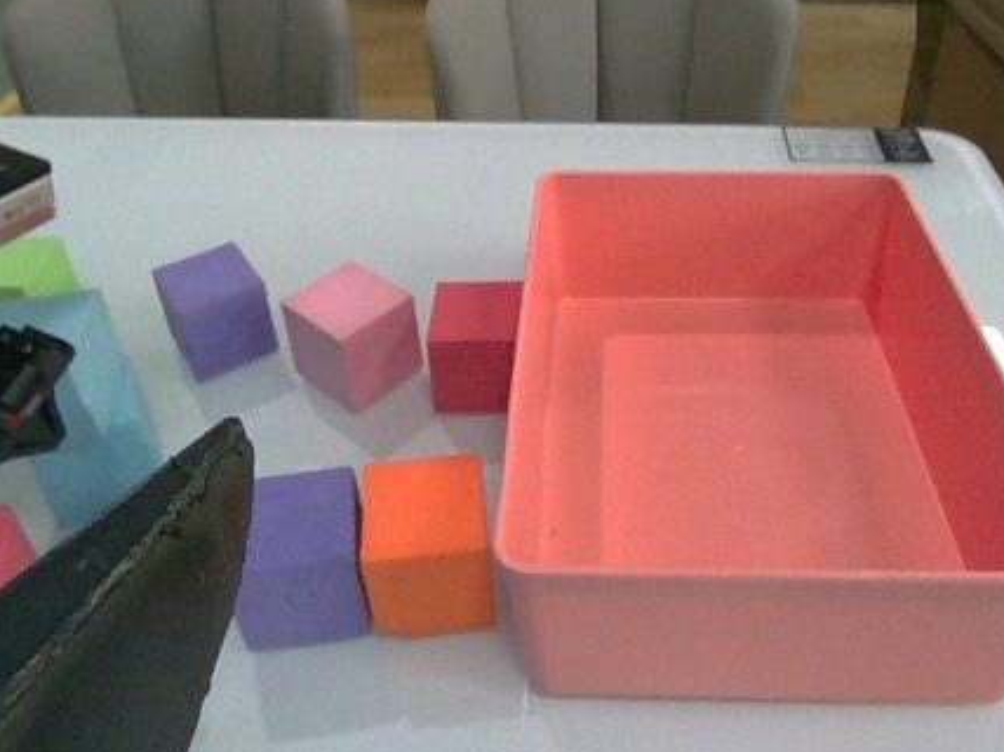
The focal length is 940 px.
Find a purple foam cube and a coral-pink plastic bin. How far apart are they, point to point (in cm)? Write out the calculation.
Purple foam cube: at (304, 593), depth ≈ 43.2 cm
Coral-pink plastic bin: at (774, 440), depth ≈ 56.4 cm
Offset across the image ≈ 25.1 cm
Depth offset = 56.4 - 43.2 = 13.2 cm
Distance = √(offset across the image² + depth offset²) = √(25.1² + 13.2²) = 28.4 cm
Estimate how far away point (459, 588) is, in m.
0.44
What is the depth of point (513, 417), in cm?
43.9
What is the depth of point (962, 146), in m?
0.89
